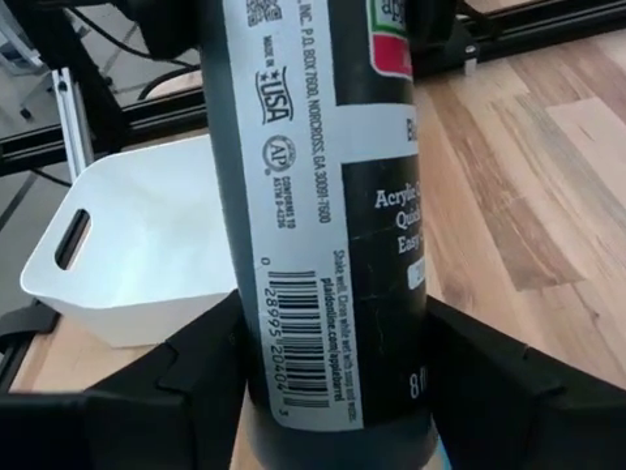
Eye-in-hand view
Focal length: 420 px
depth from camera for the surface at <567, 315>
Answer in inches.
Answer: 10.0 inches.
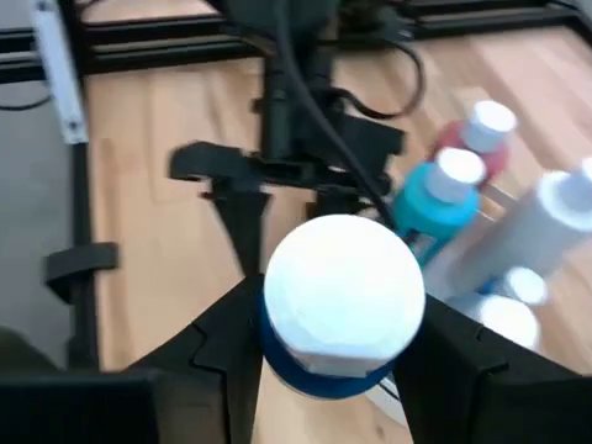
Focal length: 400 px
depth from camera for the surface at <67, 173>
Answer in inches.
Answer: 16.1 inches.
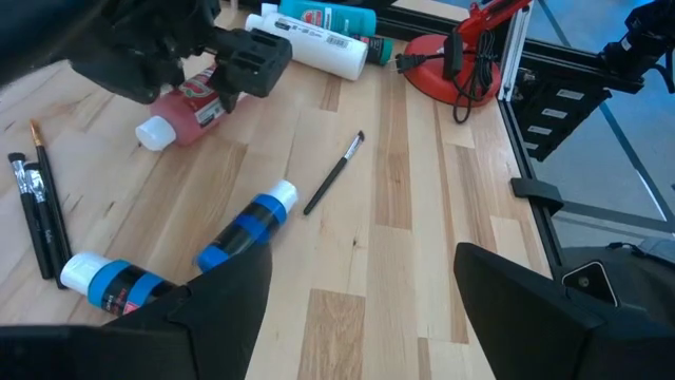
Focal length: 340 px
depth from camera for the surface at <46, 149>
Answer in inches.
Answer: 12.4 inches.
